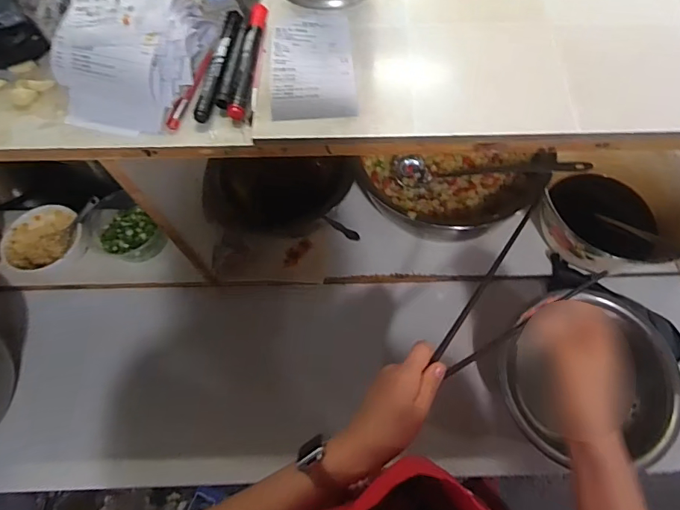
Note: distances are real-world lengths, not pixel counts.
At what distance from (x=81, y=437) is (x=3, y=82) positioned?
48.5cm

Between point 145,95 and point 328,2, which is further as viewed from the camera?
point 328,2

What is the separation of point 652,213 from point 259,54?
62.1 centimetres

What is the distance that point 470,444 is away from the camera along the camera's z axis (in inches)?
24.58

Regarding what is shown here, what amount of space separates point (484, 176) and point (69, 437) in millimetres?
708

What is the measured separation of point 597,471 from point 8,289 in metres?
0.79

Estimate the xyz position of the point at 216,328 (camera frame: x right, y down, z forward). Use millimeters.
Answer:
(-181, 109, 726)

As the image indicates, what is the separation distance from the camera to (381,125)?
1.393 ft

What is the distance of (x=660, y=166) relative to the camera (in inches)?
25.57

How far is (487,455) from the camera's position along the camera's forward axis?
2.022 feet

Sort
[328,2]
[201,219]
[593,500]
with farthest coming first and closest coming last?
[201,219], [328,2], [593,500]

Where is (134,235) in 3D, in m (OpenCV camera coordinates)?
(-0.312, -0.032, 0.758)

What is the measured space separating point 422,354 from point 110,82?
38.8cm

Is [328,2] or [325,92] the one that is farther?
[328,2]

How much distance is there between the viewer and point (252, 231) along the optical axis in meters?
0.77

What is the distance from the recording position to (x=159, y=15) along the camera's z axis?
42.4 centimetres

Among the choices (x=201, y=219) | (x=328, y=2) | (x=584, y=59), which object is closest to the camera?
(x=584, y=59)

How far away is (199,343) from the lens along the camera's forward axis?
71.9 cm

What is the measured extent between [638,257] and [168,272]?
75.5 cm

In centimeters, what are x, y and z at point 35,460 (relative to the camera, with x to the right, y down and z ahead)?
(-40.5, 27.5, 69.5)

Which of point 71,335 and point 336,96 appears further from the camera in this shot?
point 71,335

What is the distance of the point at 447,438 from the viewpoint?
63.1 centimetres

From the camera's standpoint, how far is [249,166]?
73.9 centimetres
